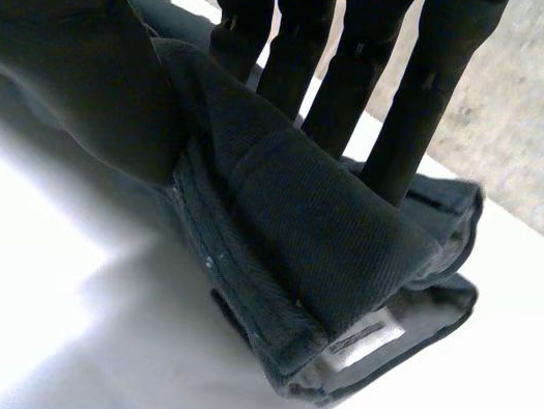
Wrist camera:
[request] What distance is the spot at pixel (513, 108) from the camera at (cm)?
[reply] 52.2
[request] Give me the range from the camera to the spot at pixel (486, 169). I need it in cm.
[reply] 55.7
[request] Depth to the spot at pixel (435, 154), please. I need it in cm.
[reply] 58.5
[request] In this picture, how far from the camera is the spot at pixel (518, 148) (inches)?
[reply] 20.9
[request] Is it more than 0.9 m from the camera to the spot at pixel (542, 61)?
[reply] no
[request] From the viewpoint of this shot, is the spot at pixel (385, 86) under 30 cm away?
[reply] no
